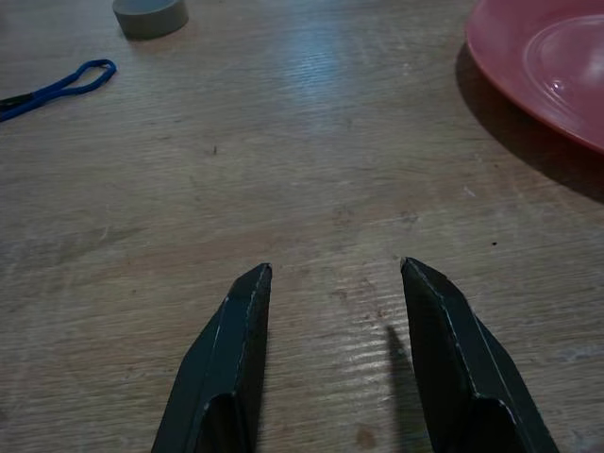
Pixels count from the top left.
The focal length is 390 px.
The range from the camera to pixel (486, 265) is 5.5in.
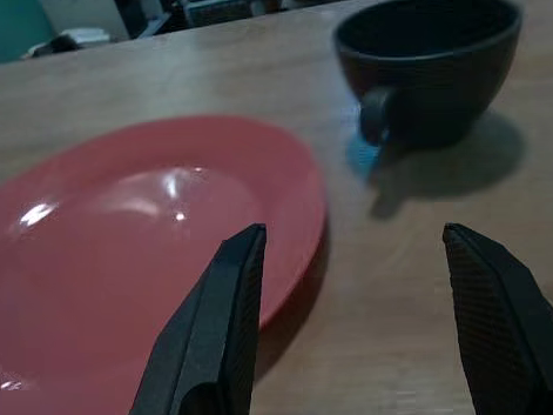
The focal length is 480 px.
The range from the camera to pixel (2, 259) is 10.4in.
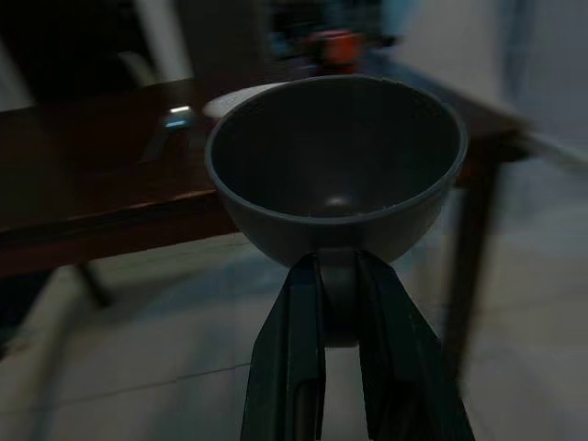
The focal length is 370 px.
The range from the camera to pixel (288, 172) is 6.8in.
